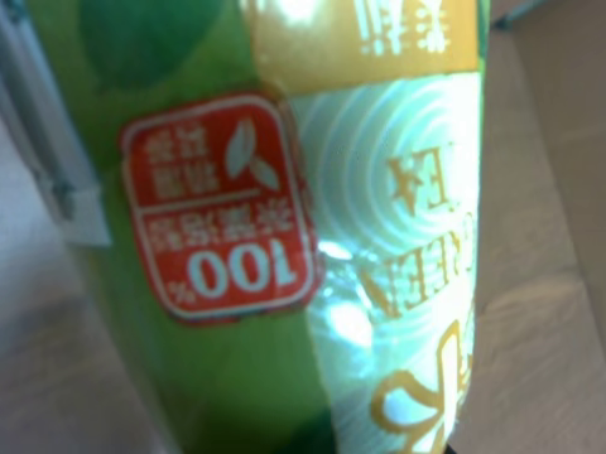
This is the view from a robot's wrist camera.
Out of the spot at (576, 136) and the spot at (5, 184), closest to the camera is the spot at (5, 184).
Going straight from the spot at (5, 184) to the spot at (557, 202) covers 65.7 centimetres.
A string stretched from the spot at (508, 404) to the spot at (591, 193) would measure 33.4 centimetres.
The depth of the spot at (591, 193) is 56.5 centimetres.
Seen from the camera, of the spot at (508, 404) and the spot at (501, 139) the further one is the spot at (501, 139).
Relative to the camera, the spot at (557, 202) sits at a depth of 59.3 centimetres.
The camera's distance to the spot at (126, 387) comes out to 26.7 centimetres.
